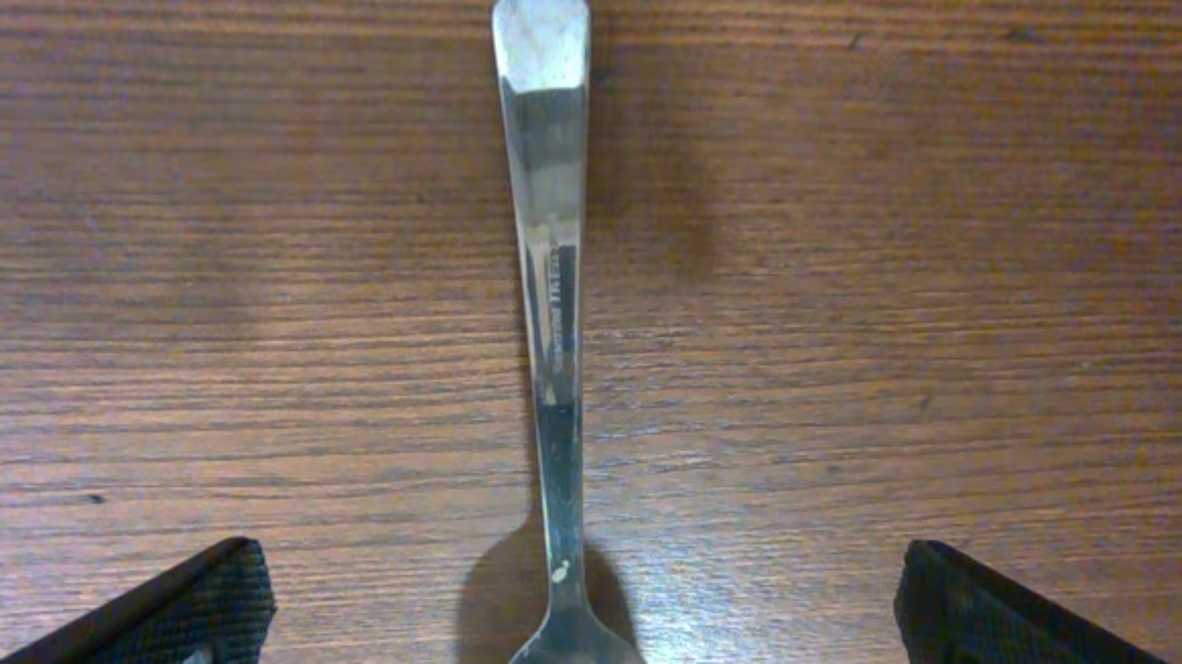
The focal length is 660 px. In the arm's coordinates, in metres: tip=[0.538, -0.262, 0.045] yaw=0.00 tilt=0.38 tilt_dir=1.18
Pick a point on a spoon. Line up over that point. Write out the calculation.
Spoon: pixel (575, 660)
Spot straight below the gripper: (544, 480)
Gap right in the picture ≈ 0.005 m
Gap up in the picture ≈ -0.036 m
Picture right, in the arm's axes = (cos(yaw), sin(yaw)) = (cos(0.00), sin(0.00)) = (1.000, 0.000)
Picture up, in the arm's axes = (-sin(yaw), cos(yaw)) = (0.000, 1.000)
Move = gap right × picture right + gap up × picture up = 0.005 × (1.000, 0.000) + (-0.036) × (0.000, 1.000) = (0.005, -0.036) m
Target = tip + move = (0.538, -0.262) + (0.005, -0.036) = (0.543, -0.298) m
Distance to move = √(0.005² + (-0.036)²) = 0.036 m
Lined up before moving (within 0.02 m)? 0.036 ≥ 0.02, so no
